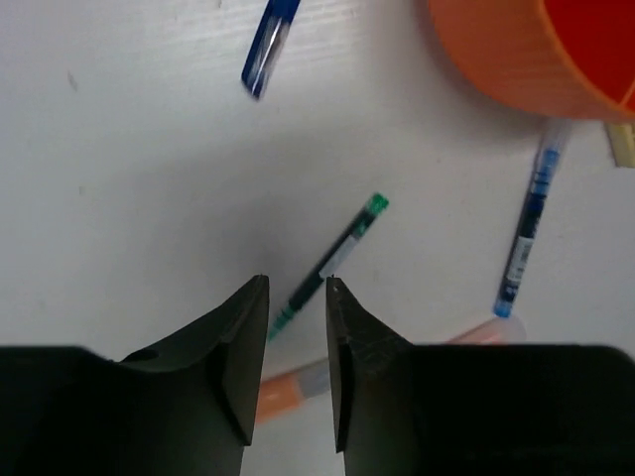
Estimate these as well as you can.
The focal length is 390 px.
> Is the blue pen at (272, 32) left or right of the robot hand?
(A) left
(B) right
A
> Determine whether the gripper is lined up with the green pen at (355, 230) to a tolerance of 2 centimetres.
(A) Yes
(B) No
B
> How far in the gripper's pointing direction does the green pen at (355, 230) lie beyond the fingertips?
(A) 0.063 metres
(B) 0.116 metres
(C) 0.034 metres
A
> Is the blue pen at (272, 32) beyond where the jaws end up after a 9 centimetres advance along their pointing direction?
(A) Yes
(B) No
A
